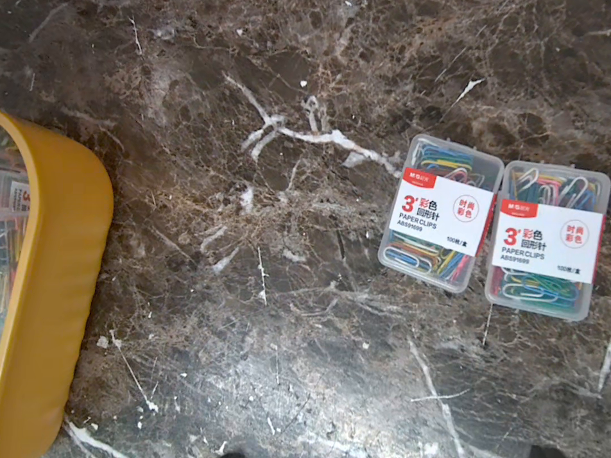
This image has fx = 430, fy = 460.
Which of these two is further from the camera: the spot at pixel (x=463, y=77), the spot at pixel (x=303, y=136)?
The spot at pixel (x=303, y=136).
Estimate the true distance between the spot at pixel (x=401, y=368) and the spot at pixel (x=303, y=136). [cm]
14.5 centimetres.
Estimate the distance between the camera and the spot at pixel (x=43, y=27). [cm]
35.4 centimetres.
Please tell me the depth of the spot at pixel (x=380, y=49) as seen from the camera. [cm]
25.2 centimetres.
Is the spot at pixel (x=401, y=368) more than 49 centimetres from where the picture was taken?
No.
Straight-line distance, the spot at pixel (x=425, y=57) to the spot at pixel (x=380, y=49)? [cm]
2.8 centimetres.
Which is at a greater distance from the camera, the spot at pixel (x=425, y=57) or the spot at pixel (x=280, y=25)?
The spot at pixel (x=280, y=25).
